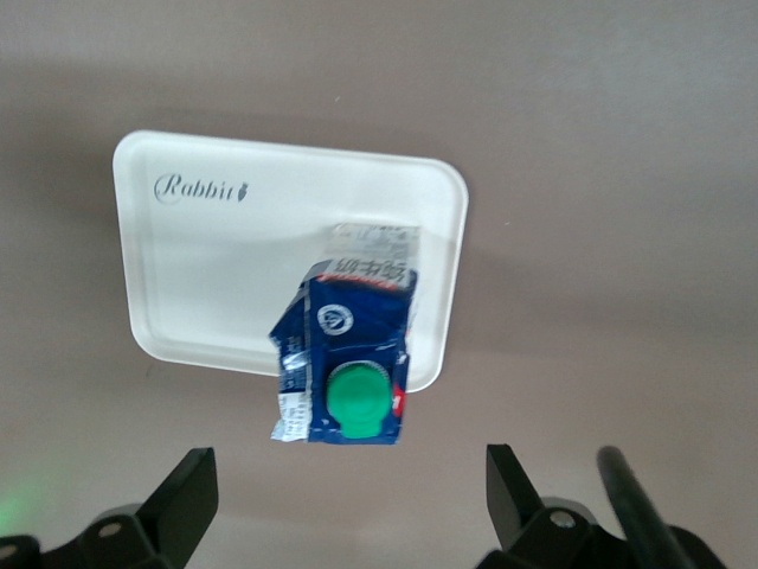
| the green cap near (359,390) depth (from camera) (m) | 0.220 |
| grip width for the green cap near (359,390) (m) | 0.031 |
